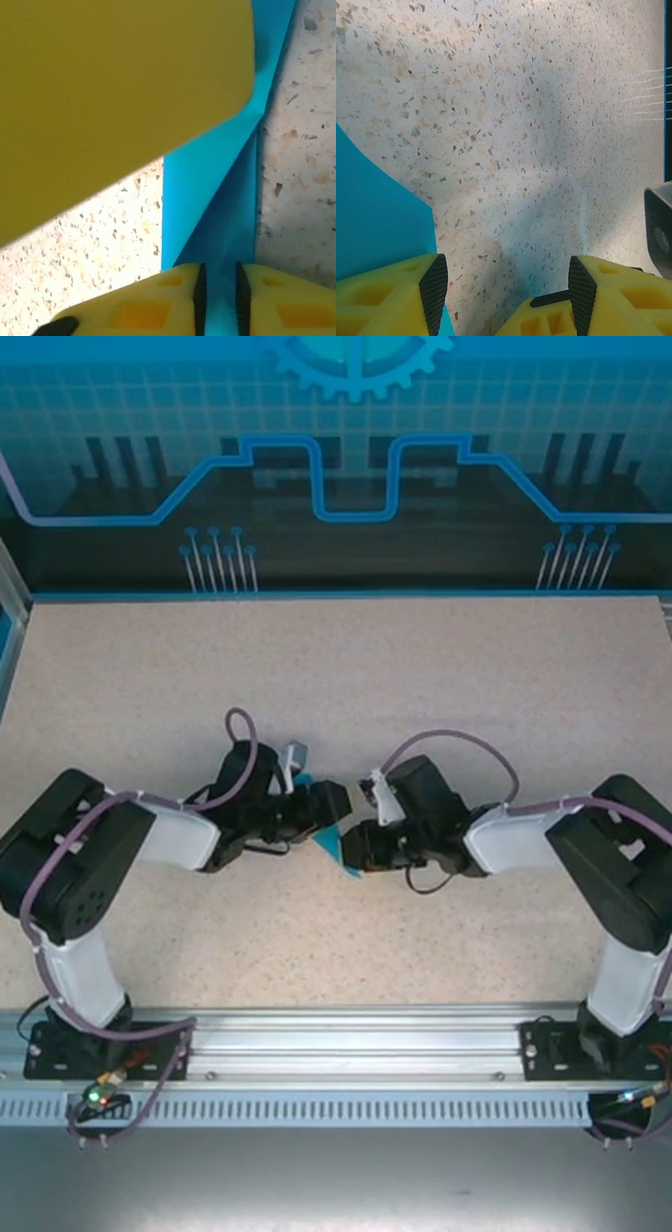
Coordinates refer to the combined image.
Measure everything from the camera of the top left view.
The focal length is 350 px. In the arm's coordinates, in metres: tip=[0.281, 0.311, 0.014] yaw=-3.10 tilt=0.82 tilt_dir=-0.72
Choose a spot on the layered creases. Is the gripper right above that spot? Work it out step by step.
Layered creases: pixel (228, 156)
Where the gripper would land: (237, 274)
Error right in the image ≈ -0.002 m
Error up in the image ≈ 0.033 m
Image right, in the arm's axes = (cos(yaw), sin(yaw)) = (cos(-3.10), sin(-3.10)) = (-0.999, -0.042)
Image up, in the arm's axes = (-sin(yaw), cos(yaw)) = (0.042, -0.999)
Move = error right × image right + error up × image up = -0.002 × (-0.999, -0.042) + 0.033 × (0.042, -0.999) = (0.003, -0.033) m
Goal = tip + move = (0.281, 0.311) + (0.003, -0.033) = (0.284, 0.278) m
Length of the move = √(0.003² + (-0.033)²) = 0.033 m
Lined up (within 0.02 m)? 0.033 ≥ 0.02, so no
